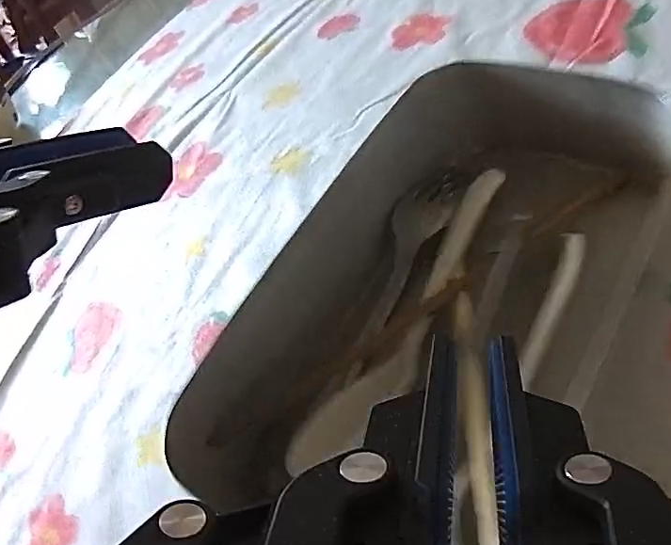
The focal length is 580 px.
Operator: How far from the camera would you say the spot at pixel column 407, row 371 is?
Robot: 22.0 cm
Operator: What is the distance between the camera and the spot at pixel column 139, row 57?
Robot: 55.3 cm
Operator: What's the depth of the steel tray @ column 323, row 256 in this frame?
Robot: 23.0 cm
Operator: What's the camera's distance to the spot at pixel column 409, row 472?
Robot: 8.2 cm
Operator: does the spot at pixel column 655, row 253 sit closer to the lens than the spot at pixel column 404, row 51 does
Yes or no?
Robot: yes
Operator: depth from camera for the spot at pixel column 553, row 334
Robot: 20.8 cm
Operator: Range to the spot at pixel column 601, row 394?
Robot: 18.8 cm
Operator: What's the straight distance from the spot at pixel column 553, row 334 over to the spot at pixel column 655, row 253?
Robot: 5.5 cm
